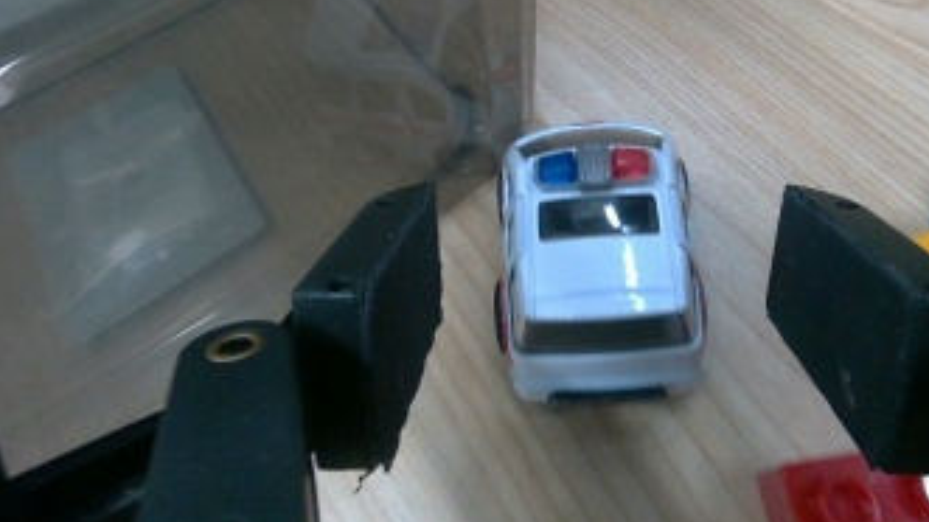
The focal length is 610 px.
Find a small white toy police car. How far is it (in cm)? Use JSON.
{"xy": [599, 256], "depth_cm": 9.2}
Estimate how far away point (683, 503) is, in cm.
11.9
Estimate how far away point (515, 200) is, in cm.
10.0
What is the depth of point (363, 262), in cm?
7.2
